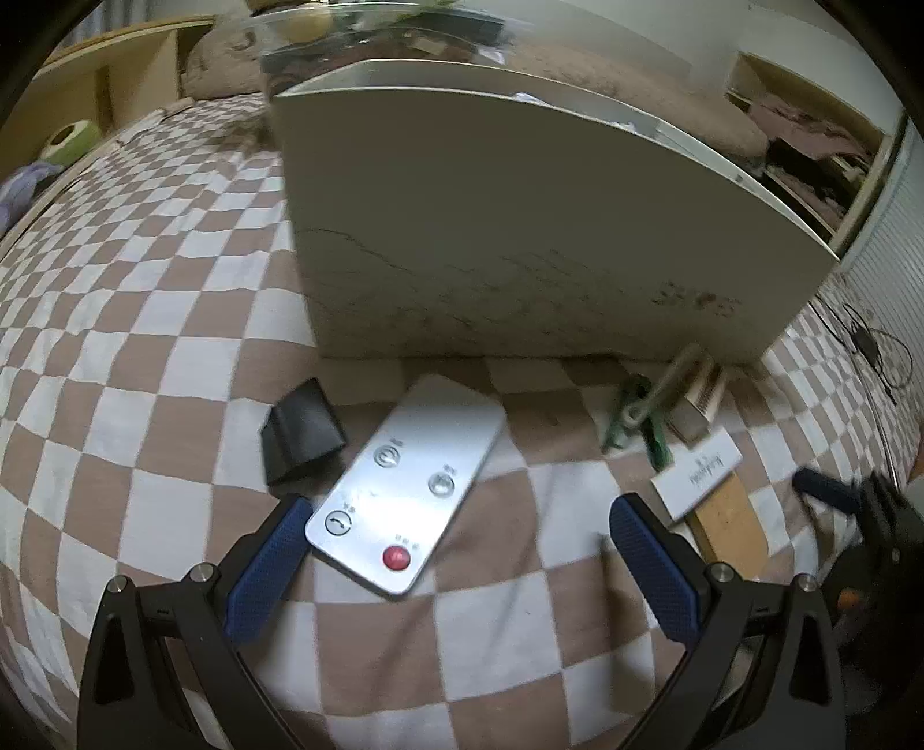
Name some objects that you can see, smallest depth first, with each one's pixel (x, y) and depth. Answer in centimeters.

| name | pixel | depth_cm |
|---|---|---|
| white cardboard box | [435, 208] | 10.0 |
| white remote control | [383, 520] | 10.5 |
| wooden block | [726, 527] | 11.8 |
| white eraser | [693, 474] | 11.8 |

